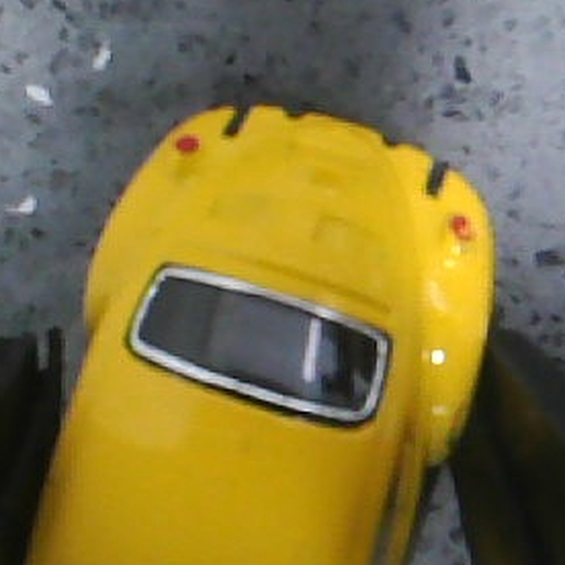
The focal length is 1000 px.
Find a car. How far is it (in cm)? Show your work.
Pixel: (293, 267)
Edges: (74, 390), (429, 472)
Apparent size = √((429 - 74)² + (472 - 390)²) = 364 px
Actual size ≈ 3.9 cm
Depth = focal length · actual size / apparent size = 1000 · 3.9 / 364 = 10.7 cm
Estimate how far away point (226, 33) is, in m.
0.129
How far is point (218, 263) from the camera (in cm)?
10.2
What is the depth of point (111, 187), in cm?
13.5
